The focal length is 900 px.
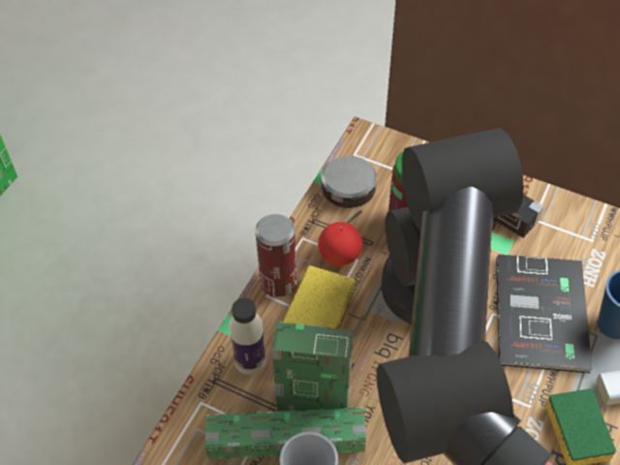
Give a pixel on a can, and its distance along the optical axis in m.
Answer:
(349,181), 1.366 m

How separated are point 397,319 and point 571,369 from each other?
9.56 inches

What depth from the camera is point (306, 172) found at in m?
2.33

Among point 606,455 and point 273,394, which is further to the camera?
point 273,394

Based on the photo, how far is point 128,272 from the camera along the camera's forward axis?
2149 mm

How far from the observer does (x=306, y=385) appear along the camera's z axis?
43.57 inches

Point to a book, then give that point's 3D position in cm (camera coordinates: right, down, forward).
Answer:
(542, 314), at (32.5, 11.4, 125.1)

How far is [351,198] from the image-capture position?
4.441 ft

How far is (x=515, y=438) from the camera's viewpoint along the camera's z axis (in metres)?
0.87

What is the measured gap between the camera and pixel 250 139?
7.886 feet

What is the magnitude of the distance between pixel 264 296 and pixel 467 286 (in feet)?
1.36

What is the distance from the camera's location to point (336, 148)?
1.45 meters

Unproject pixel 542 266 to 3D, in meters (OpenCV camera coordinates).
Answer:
(0.338, 0.050, 1.299)

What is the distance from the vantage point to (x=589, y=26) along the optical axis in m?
1.38

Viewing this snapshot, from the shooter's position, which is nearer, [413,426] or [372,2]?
[413,426]

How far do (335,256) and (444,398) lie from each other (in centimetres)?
43.6

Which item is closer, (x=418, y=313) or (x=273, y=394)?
(x=418, y=313)

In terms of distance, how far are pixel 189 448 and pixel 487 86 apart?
815 mm

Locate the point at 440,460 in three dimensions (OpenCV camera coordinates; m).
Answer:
(0.165, 0.289, 1.136)
